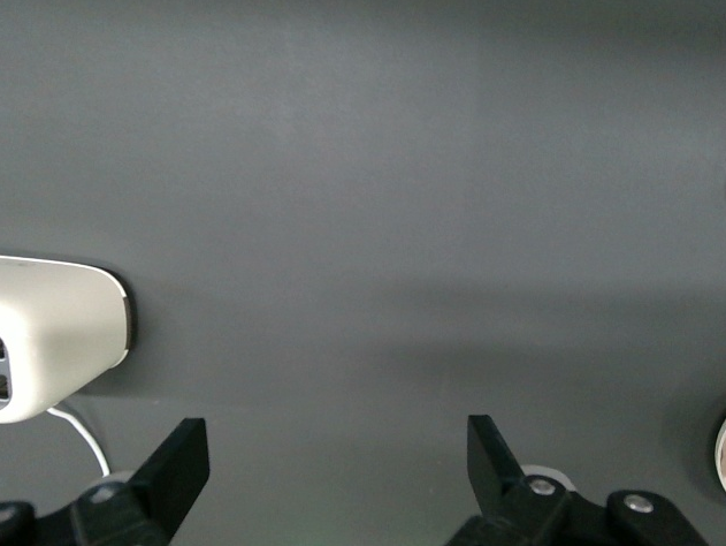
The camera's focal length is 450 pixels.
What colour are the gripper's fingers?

The gripper's fingers are black.

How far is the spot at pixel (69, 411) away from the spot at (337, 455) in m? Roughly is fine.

0.37

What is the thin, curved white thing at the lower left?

It looks like a cord or cable.

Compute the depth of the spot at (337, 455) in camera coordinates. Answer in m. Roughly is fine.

0.60

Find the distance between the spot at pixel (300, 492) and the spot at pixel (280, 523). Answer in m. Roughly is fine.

0.06

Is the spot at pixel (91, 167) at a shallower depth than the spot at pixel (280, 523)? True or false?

True.

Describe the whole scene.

Two black gripper fingers reach in from the bottom of the photo over a mostly empty, plain grey surface. A white, rounded device is partly in view at the left with a thin white cord near it, and a small part of another pale object shows at the right edge.

